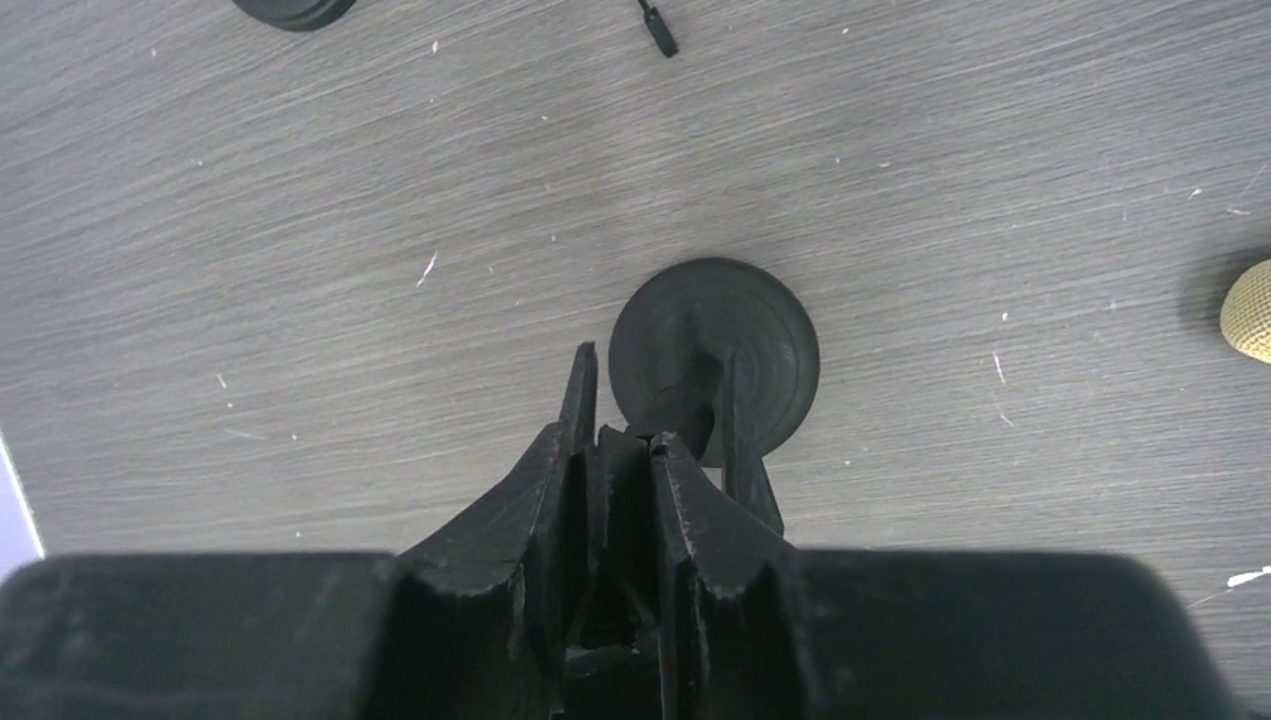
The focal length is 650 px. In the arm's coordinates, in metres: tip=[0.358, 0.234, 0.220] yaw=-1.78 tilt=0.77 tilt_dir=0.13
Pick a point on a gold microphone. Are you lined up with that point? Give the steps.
Gold microphone: at (1246, 306)
Going straight down, the gripper lands at: (614, 446)
Offset right in the picture ≈ 0.206 m
Offset up in the picture ≈ 0.024 m
Picture right, in the arm's axes = (cos(yaw), sin(yaw)) = (cos(-1.78), sin(-1.78)) = (-0.208, -0.978)
Picture up, in the arm's axes = (-sin(yaw), cos(yaw)) = (0.978, -0.208)
Move = offset right * picture right + offset up * picture up = 0.206 * (-0.208, -0.978) + 0.024 * (0.978, -0.208) = (-0.019, -0.206) m
Goal = tip + move = (0.358, 0.234) + (-0.019, -0.206) = (0.339, 0.028) m
Length of the move = sqrt((-0.019)^2 + (-0.206)^2) = 0.207 m
Lined up (within 0.02 m)? 0.207 >= 0.02, so no
